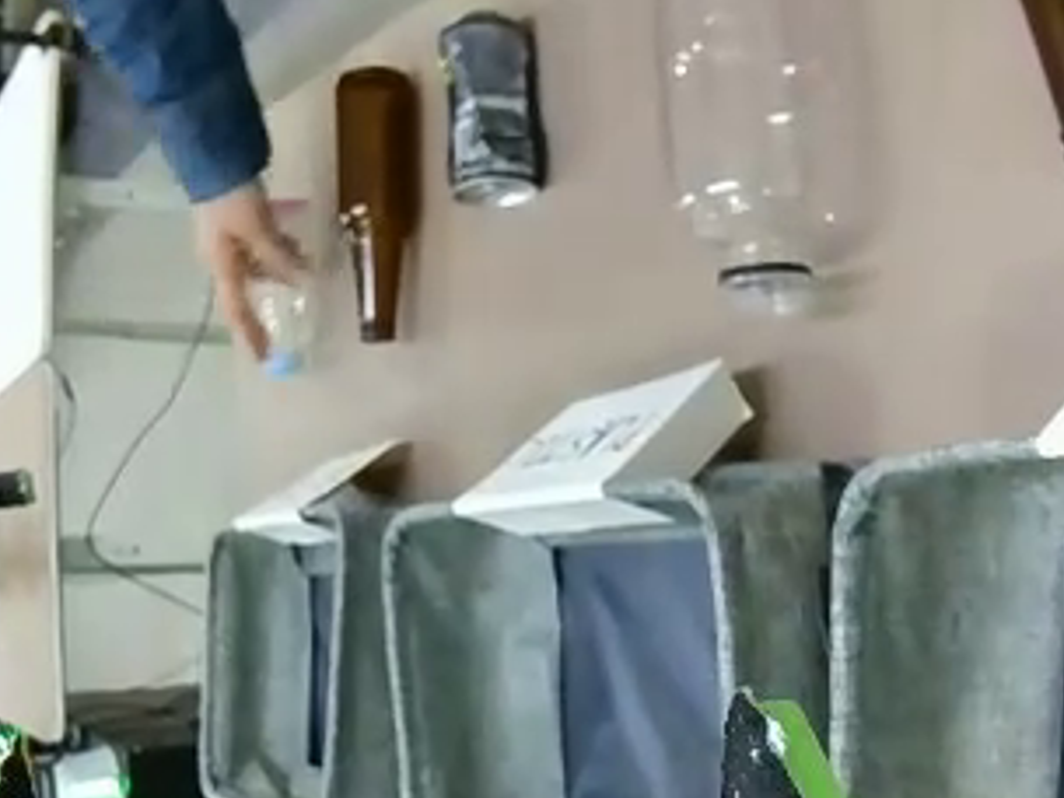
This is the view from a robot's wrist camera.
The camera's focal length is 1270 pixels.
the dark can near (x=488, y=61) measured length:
12 centimeters
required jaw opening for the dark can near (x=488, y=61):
5 centimeters
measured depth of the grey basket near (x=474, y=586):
72 centimeters
